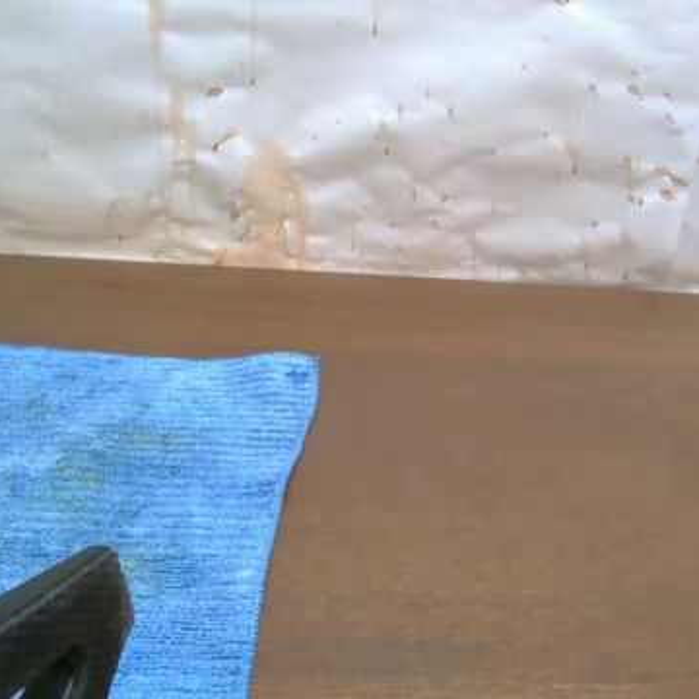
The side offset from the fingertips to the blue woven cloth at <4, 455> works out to 25 centimetres to the left.
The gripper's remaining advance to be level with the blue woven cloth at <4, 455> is 20 centimetres.
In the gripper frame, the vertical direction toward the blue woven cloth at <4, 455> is down.
